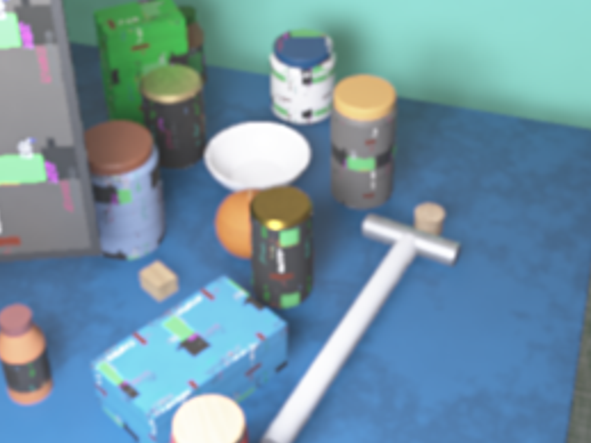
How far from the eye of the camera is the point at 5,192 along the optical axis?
1.099 meters

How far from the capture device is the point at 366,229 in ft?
4.268

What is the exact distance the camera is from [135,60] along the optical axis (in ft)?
4.507

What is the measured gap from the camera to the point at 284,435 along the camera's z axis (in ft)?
3.554

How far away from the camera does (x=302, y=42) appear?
4.735 feet

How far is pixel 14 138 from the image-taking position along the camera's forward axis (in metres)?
1.057

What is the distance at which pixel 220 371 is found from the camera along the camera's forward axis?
3.581 feet

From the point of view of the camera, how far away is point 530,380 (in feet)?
3.796
